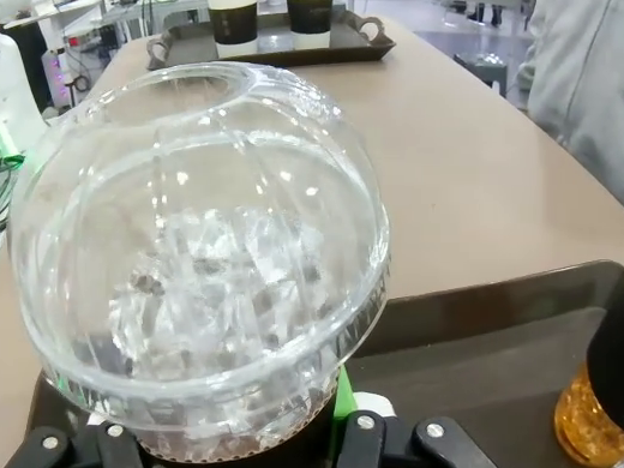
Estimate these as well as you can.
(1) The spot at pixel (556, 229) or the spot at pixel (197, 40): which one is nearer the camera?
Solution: the spot at pixel (556, 229)
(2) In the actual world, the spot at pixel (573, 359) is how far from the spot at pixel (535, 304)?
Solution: 4.4 cm
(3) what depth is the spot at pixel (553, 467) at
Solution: 18.0 cm
